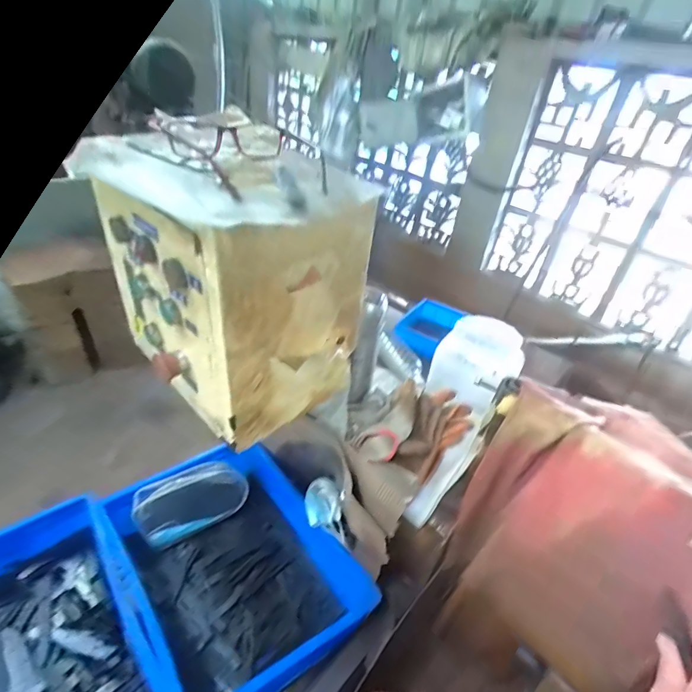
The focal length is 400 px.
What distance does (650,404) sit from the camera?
2.092 meters

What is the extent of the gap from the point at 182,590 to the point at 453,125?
276.5 cm

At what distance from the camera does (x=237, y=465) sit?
32.48 inches

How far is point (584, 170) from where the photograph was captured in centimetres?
218.8

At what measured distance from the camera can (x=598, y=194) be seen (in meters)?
2.140

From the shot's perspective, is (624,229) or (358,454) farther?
(624,229)

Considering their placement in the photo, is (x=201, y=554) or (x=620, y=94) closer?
(x=201, y=554)

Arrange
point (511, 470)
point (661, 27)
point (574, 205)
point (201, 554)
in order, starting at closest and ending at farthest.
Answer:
point (511, 470), point (201, 554), point (661, 27), point (574, 205)

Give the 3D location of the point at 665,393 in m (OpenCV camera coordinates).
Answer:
(1.644, 0.245, 2.060)

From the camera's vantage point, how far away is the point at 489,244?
2616 millimetres

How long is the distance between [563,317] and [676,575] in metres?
2.324

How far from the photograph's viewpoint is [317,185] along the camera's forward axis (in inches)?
15.93

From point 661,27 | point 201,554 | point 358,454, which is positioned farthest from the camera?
point 661,27

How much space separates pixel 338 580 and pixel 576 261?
7.564 feet

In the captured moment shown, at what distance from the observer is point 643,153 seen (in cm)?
195.7

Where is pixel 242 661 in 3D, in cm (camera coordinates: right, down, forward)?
(-16.2, 49.4, 62.7)

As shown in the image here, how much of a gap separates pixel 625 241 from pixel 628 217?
12.2 cm

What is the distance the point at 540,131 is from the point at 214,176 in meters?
2.435

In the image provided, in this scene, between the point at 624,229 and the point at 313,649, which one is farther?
the point at 624,229

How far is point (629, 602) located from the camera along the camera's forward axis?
426 millimetres

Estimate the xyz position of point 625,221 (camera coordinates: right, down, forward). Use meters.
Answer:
(1.475, -0.655, 2.115)

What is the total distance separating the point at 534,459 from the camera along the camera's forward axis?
513 mm

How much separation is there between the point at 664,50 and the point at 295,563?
2.576 metres
